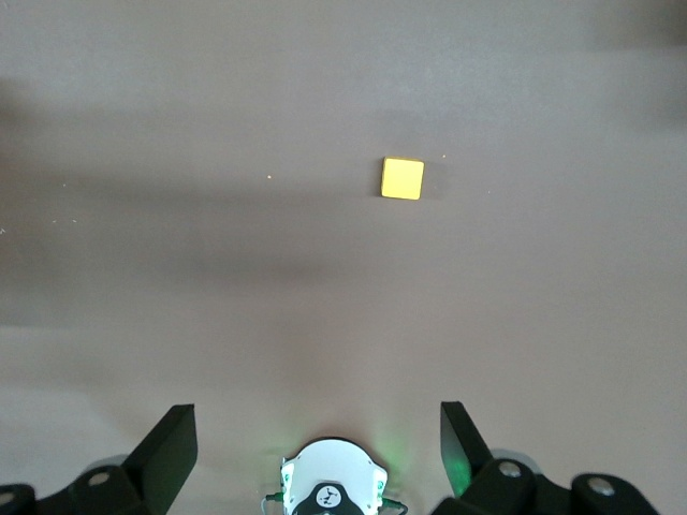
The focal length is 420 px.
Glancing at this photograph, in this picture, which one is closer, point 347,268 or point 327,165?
point 327,165

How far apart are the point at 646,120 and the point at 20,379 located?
107.6 centimetres

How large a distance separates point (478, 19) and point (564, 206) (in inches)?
10.93

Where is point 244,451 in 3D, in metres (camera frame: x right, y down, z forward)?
(-0.186, 0.351, 0.754)

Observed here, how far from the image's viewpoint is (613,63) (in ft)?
1.736

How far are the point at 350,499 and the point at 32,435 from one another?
611 millimetres

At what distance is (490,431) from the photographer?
27.93 inches

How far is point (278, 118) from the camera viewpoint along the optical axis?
1.887 ft

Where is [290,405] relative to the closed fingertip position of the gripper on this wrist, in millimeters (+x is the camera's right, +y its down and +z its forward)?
(-85, 193, 554)

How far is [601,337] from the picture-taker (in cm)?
64.4

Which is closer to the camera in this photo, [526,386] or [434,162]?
[434,162]

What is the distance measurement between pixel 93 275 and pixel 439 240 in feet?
1.802

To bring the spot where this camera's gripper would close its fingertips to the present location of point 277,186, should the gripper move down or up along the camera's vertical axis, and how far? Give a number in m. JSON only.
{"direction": "up", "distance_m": 0.166}

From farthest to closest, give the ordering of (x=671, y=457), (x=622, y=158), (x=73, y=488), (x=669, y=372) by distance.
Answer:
(x=671, y=457)
(x=669, y=372)
(x=622, y=158)
(x=73, y=488)

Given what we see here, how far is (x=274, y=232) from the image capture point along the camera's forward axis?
24.62 inches

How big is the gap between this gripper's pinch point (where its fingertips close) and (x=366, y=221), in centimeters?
46.4

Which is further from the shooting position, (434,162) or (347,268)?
(347,268)

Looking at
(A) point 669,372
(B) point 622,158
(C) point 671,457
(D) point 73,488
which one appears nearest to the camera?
(D) point 73,488

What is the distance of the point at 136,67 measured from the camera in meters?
0.565

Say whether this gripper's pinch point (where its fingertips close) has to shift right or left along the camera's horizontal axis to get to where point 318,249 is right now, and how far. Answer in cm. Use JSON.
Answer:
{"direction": "left", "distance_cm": 3.1}

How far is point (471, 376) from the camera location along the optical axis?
0.679m

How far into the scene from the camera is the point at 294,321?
2.191 feet

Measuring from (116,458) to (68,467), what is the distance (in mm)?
106

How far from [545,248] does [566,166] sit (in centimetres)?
11.8

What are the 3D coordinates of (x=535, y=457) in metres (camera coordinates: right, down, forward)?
(0.331, 0.347, 0.720)

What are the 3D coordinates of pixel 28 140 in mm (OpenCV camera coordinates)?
(-466, -175, 604)

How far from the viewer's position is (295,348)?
2.240 ft
